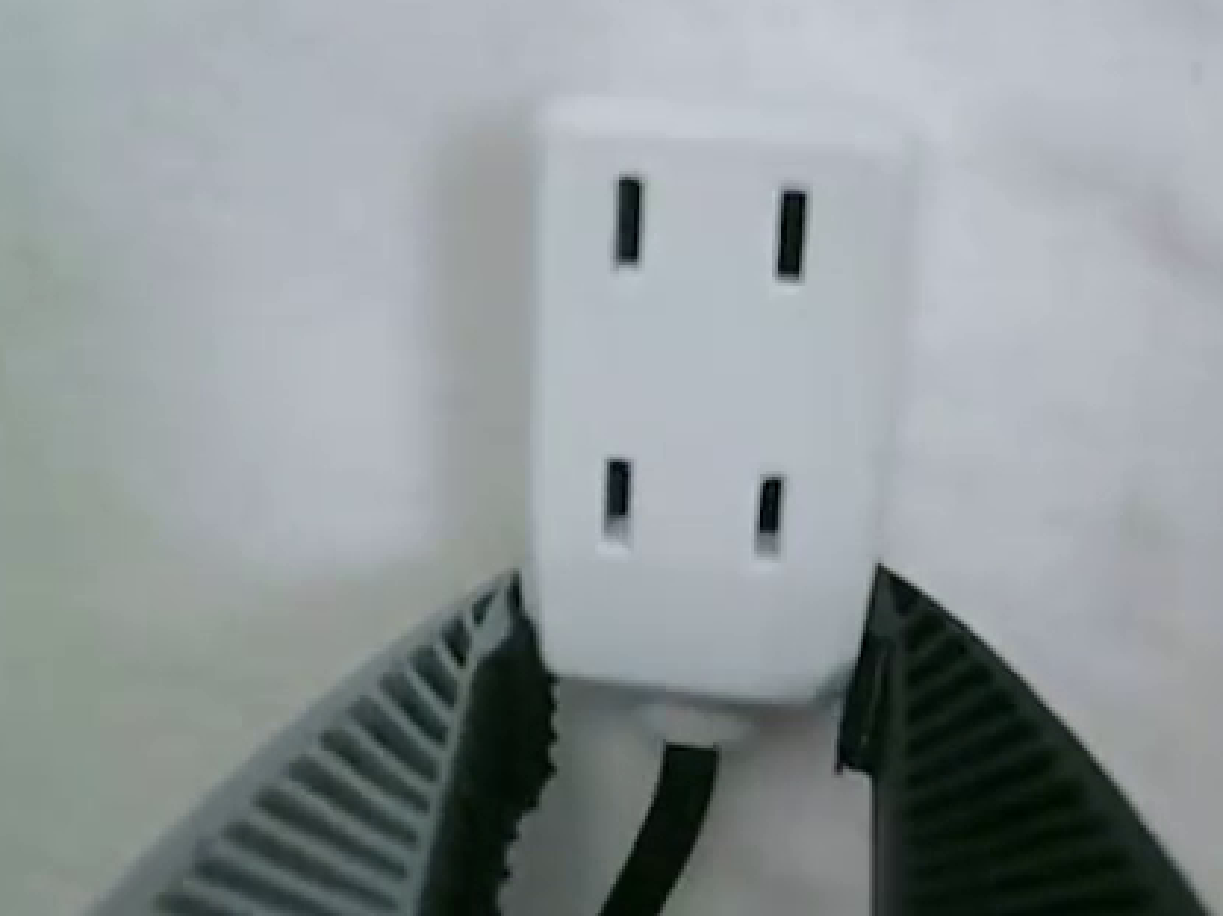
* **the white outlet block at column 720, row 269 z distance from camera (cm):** 9.9
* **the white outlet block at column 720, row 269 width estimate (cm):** 2.7
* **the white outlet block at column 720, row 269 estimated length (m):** 0.048
